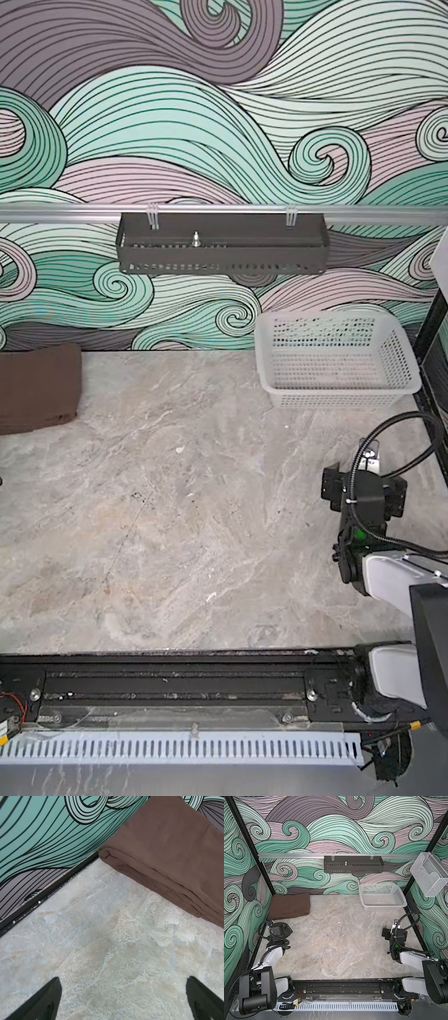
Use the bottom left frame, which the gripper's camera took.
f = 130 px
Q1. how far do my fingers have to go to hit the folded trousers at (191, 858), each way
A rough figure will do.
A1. 0.15 m right / 0.05 m up / 0.23 m forward

